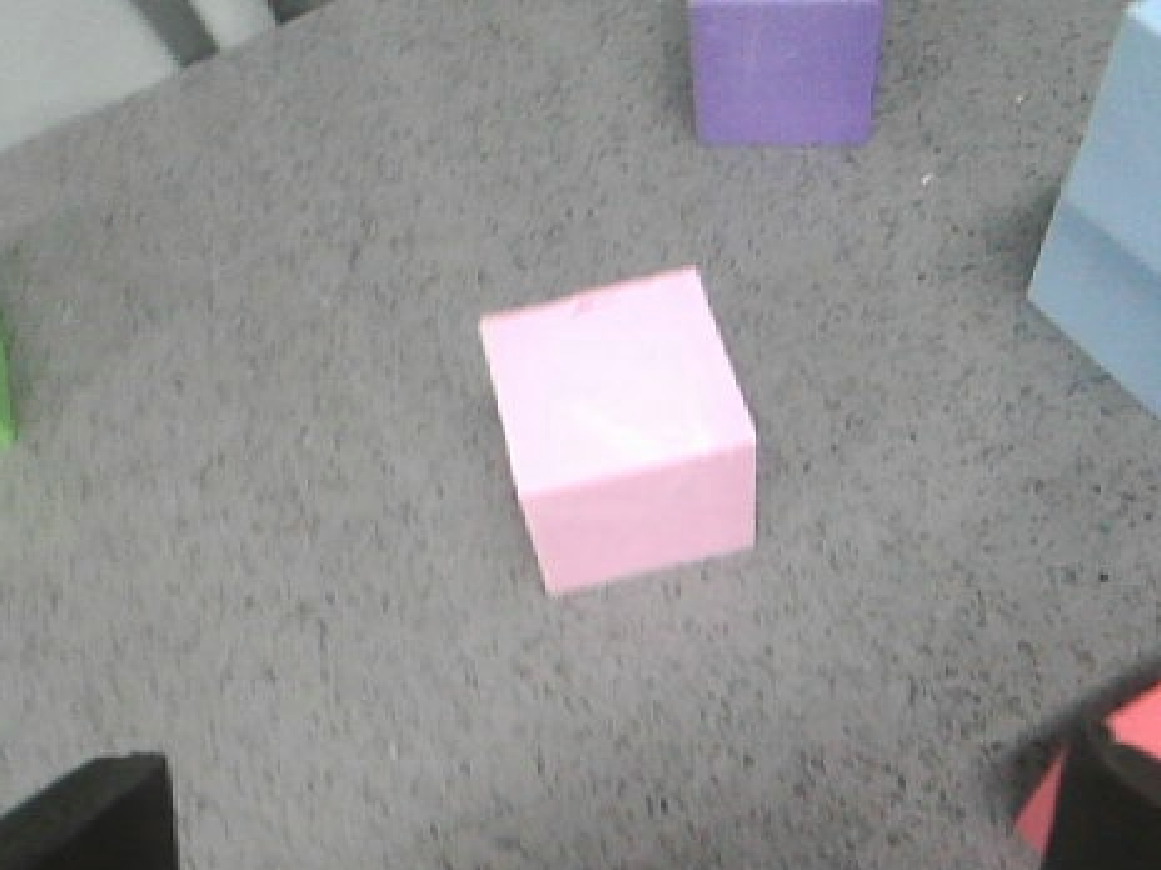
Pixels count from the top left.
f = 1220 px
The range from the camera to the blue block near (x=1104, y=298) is 14 inches.
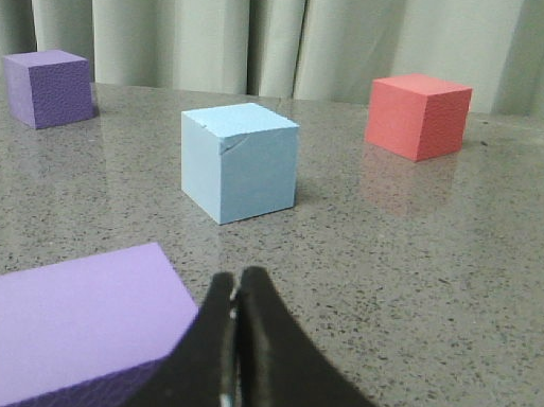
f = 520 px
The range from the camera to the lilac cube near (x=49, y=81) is 19 inches.
